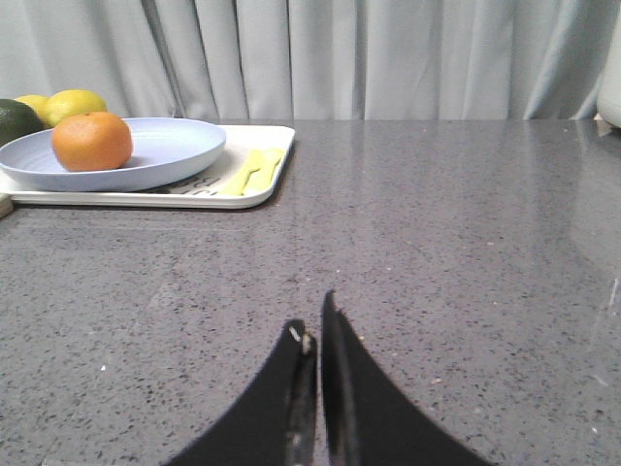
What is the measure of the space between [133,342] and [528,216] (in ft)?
1.05

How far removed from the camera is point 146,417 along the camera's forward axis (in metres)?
0.21

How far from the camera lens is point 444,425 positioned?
205 millimetres

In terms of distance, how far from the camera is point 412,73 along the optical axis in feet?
2.31

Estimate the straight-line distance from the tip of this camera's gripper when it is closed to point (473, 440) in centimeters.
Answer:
11.9

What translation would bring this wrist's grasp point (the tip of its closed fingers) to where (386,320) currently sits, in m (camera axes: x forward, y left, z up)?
(0.155, -0.042, -0.024)

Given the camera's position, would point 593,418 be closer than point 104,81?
Yes

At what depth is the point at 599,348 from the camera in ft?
0.82

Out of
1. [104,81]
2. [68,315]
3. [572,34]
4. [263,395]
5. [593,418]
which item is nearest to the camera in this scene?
[263,395]

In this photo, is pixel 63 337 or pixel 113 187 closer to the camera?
pixel 63 337

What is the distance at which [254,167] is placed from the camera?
51.2 centimetres

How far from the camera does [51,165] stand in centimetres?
51.6

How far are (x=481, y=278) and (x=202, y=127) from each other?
0.39 m

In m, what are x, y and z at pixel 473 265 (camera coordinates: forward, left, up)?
(0.328, -0.113, -0.030)

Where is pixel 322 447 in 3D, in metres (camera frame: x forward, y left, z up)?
(0.195, -0.006, -0.091)

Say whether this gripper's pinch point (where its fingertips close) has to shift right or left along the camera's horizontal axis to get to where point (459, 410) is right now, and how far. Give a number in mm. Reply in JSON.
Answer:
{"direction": "right", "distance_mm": 64}

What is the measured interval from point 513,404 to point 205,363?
14.6 centimetres

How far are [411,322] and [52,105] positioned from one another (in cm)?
52.3

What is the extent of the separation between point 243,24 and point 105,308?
1.780 feet

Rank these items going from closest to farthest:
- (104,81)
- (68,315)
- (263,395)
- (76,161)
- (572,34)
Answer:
(263,395) < (68,315) < (76,161) < (572,34) < (104,81)

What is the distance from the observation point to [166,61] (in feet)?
2.41

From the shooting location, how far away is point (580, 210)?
0.41 metres

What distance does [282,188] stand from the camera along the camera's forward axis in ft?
1.54

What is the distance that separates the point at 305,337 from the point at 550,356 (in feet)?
0.64

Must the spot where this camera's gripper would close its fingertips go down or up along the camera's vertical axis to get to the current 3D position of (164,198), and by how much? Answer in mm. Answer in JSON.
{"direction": "up", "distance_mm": 52}

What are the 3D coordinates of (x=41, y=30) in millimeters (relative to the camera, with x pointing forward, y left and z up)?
(729, 403, 289)
